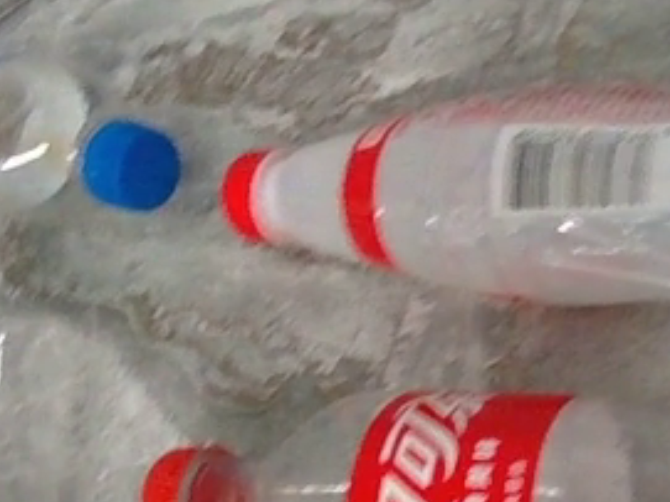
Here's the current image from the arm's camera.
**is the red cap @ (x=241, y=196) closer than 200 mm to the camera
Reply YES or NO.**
NO

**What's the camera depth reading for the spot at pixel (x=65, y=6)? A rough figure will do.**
~436 mm

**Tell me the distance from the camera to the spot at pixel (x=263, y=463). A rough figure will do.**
~275 mm

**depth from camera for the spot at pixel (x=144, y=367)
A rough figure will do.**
~345 mm

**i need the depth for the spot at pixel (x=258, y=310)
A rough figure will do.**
~324 mm

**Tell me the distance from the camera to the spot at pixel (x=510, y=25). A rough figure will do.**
~300 mm

